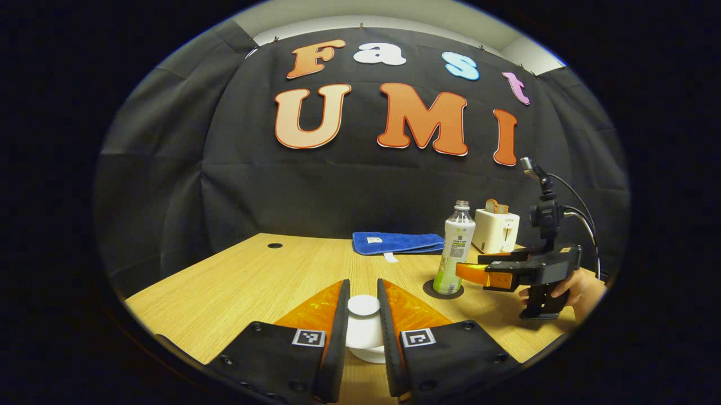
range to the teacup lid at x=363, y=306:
4.1 inches
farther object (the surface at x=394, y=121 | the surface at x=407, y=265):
The surface at x=394, y=121
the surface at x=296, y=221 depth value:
27.1 inches
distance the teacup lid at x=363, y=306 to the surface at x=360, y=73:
32.5 inches
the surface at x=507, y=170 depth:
21.0 inches
